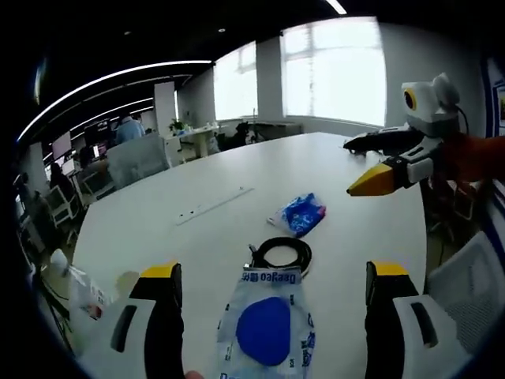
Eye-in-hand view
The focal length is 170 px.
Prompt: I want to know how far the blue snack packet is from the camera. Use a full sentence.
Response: In this image, the depth of the blue snack packet is roughly 41.0 centimeters.

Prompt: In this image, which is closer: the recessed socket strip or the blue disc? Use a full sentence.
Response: Comparing the recessed socket strip and the blue disc, the smaller distance from the camera belongs to the blue disc.

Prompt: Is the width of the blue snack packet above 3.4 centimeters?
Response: Yes

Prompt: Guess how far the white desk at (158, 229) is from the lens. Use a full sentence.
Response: The distance between the lens and the white desk is 38.7 centimeters.

